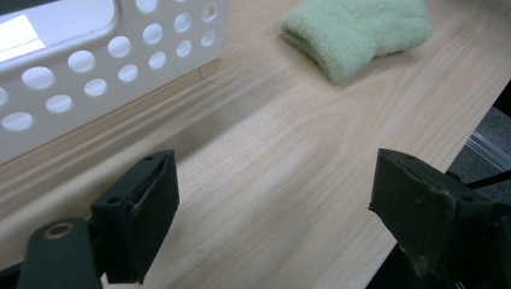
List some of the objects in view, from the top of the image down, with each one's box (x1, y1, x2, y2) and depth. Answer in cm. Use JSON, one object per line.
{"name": "green towel", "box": [282, 0, 431, 83], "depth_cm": 16.4}
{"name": "white plastic basket", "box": [0, 0, 228, 164], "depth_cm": 9.7}

